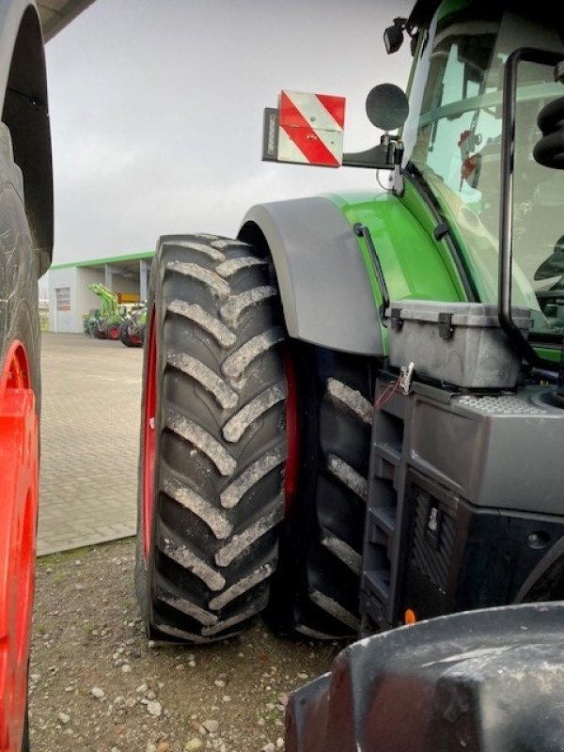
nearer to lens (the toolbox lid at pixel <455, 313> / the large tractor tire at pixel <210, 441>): The toolbox lid
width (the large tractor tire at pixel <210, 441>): 2.3 ft
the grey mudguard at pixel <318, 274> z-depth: 15.1 ft
